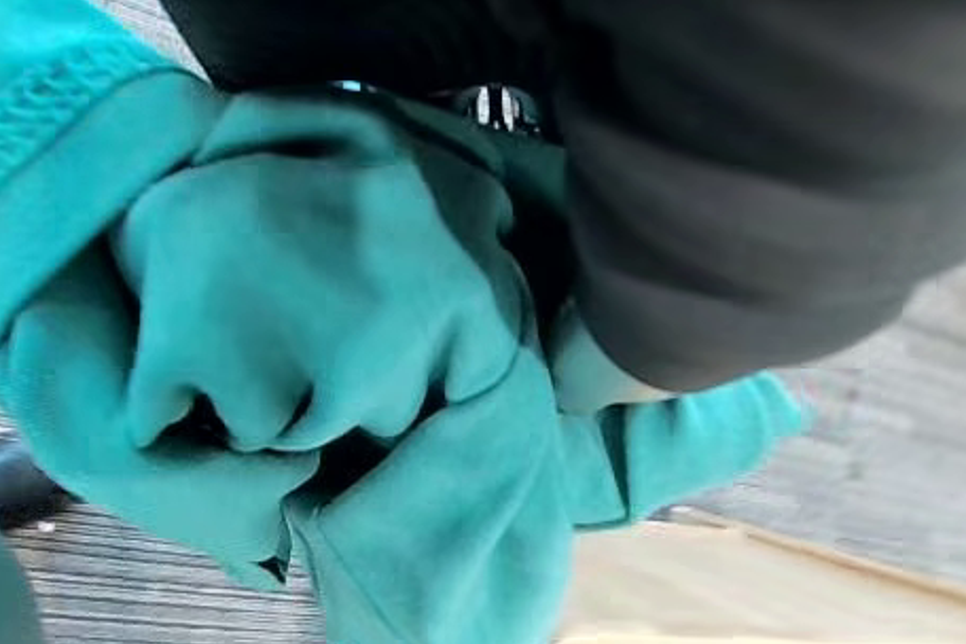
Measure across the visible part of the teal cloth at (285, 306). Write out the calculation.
Actual size ≈ 6.8 cm
Edges: (143, 526), (416, 105)
Apparent size = √((416 - 143)² + (526 - 105)²) = 502 px
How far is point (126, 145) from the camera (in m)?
0.08
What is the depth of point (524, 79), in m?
0.09
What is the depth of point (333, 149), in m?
0.08
